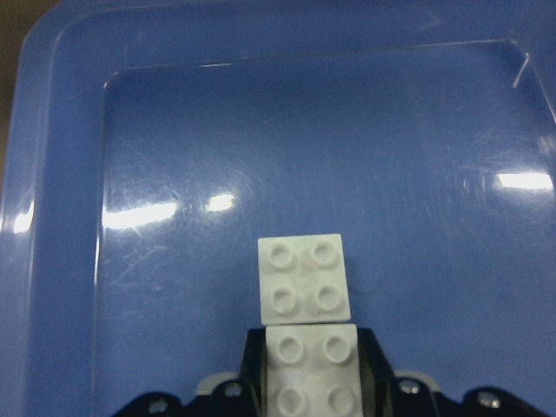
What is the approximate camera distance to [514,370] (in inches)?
6.17

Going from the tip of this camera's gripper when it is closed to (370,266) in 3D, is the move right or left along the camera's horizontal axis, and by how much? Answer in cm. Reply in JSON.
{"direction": "right", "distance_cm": 2.6}

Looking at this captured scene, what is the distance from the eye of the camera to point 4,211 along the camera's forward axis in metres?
0.150

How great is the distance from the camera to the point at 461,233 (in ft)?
0.578

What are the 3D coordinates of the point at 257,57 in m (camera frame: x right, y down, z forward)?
(-0.011, -0.077, 0.206)

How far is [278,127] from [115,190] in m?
0.080

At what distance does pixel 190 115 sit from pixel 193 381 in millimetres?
118

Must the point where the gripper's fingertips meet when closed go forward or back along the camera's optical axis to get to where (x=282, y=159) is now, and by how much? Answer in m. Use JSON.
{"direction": "forward", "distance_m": 0.027}

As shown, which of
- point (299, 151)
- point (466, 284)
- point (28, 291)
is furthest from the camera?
point (299, 151)

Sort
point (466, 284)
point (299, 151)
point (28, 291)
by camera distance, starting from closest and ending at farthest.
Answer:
point (28, 291), point (466, 284), point (299, 151)

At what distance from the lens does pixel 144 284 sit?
16.6 cm

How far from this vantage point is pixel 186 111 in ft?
0.642

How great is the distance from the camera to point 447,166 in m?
0.187

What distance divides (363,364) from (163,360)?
0.076 meters

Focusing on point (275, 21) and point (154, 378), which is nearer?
point (154, 378)

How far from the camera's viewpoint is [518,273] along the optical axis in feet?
0.559

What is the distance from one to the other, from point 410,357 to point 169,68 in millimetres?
173

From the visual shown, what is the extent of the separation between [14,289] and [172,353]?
2.38 inches

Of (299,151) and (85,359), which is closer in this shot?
(85,359)

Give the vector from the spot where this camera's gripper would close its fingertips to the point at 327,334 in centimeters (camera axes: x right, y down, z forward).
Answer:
(0.4, -1.4, -2.1)

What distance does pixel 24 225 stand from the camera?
149mm

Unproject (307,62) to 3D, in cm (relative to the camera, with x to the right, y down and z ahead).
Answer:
(1.4, -7.4, 20.7)

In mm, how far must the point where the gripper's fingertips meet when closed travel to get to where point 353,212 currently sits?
62

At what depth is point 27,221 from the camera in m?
0.149

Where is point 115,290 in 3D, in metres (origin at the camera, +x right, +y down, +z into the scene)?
(-0.067, 0.034, 0.165)

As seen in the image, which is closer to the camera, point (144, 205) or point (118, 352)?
point (118, 352)
